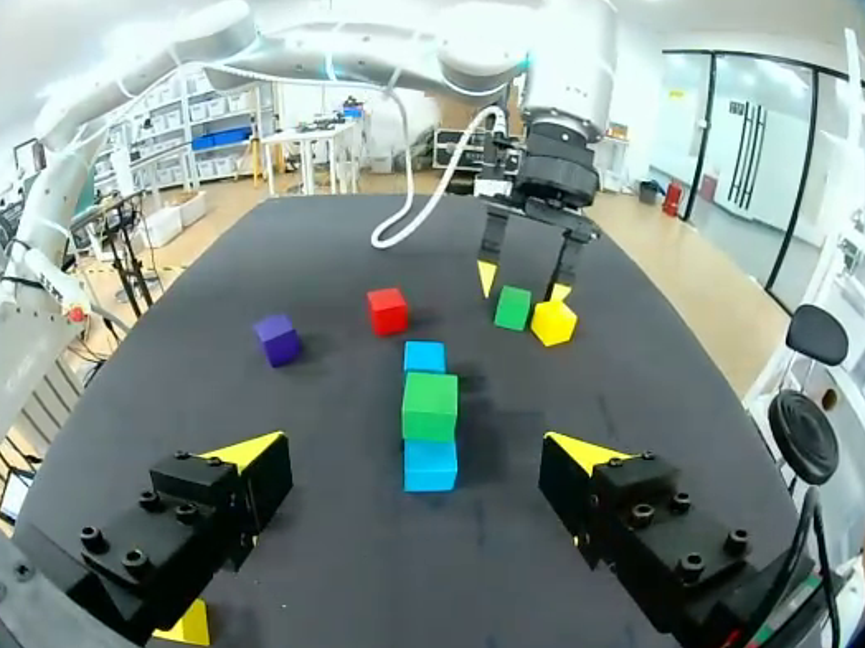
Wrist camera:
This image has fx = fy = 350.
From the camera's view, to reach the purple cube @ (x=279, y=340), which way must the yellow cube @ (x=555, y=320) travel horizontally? Left
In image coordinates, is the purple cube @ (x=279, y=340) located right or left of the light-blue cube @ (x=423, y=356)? Left
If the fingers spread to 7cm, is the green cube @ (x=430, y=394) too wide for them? No
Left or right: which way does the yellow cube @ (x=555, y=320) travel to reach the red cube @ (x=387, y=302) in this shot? Left
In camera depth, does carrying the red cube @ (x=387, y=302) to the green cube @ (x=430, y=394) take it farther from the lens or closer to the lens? Closer
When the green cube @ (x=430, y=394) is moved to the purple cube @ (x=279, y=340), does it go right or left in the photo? Left
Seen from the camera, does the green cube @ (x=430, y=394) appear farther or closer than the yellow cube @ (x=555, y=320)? Closer
